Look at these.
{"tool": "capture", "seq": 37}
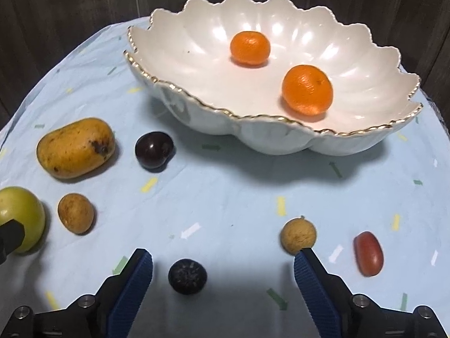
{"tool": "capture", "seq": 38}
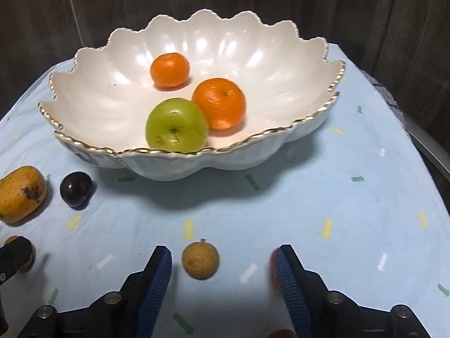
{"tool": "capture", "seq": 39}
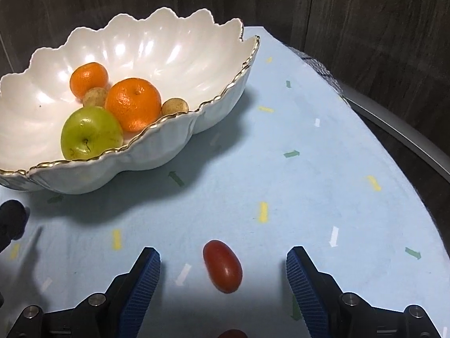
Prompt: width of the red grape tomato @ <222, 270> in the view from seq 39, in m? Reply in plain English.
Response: About 0.018 m, judging by the image.

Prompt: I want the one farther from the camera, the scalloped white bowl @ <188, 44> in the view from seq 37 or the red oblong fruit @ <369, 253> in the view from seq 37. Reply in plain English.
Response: The scalloped white bowl.

